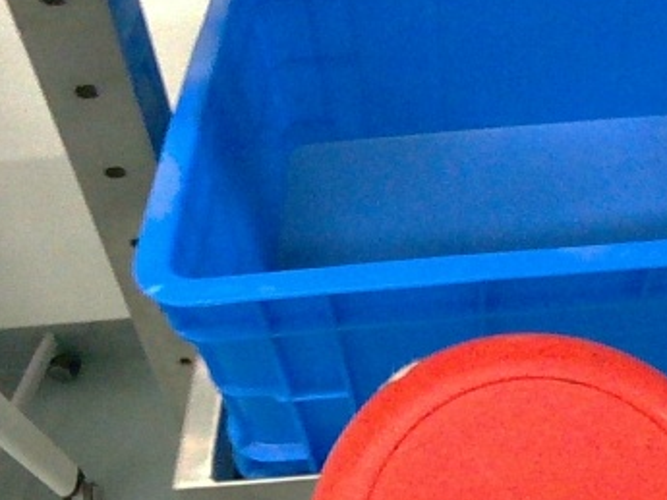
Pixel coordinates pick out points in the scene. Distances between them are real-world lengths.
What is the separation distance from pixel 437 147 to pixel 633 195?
156mm

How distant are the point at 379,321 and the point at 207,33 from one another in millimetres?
239

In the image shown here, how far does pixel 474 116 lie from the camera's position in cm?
61.9

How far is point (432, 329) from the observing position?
13.03 inches

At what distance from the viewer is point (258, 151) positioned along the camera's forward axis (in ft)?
1.765

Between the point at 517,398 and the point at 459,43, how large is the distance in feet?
1.775

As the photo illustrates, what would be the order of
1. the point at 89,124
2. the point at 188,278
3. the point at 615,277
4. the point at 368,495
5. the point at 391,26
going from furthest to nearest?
the point at 391,26 → the point at 89,124 → the point at 188,278 → the point at 615,277 → the point at 368,495

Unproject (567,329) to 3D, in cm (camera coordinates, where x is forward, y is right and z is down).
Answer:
(33.0, 10.2, 3.5)

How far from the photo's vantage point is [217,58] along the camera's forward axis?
46.0cm

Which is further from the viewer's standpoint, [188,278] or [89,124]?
[89,124]

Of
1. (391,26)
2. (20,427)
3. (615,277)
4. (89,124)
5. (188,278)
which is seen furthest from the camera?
(20,427)

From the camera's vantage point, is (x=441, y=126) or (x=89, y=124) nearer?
(x=89, y=124)

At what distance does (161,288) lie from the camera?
0.325m

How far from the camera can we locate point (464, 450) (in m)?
0.066

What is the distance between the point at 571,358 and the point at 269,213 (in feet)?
1.614

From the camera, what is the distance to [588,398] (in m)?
0.066

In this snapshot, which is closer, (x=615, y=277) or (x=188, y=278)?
(x=615, y=277)

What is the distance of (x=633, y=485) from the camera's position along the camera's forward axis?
2.32 inches

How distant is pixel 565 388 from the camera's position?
0.066 meters

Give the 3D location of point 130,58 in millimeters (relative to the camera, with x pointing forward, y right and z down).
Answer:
(435, -105, -100)

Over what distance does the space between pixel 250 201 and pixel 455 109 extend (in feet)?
0.666

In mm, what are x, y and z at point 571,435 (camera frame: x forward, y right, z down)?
(65, 21, 16)

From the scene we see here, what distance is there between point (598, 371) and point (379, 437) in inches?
0.79
